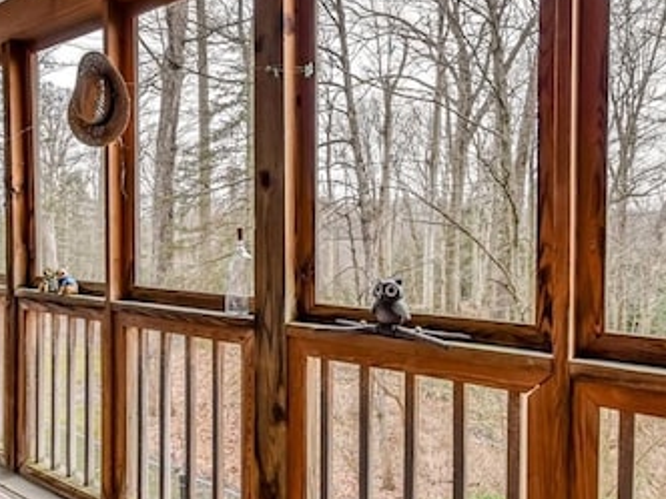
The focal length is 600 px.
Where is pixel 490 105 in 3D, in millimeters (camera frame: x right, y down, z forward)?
(446, -412, 1724)

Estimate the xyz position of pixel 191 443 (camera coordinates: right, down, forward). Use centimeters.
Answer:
(-59, 81, 250)

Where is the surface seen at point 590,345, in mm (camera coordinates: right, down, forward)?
(646, 241, 1545)

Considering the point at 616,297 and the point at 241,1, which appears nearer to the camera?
the point at 616,297

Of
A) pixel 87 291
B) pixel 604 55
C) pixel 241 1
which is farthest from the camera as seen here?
pixel 87 291

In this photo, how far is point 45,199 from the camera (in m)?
3.12

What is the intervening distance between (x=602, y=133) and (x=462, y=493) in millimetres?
1097

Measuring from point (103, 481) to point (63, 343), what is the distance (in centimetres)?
75

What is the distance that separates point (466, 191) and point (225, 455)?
4.74ft

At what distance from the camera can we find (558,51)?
1.51m

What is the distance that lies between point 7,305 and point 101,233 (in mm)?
834

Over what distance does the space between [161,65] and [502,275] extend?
1.68 m

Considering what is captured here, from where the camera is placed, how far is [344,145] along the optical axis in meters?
2.00

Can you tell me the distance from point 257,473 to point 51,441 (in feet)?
4.93

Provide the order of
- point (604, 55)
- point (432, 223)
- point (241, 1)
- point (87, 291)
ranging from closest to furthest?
point (604, 55), point (432, 223), point (241, 1), point (87, 291)

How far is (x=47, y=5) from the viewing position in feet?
9.15

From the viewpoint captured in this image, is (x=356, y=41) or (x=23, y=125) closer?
(x=356, y=41)

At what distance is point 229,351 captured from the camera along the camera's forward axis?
2.44 metres

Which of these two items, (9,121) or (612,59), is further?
(9,121)

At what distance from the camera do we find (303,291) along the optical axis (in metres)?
2.08

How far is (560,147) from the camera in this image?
4.96 feet

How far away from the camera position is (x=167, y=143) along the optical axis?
98.6 inches

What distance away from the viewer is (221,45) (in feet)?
7.67
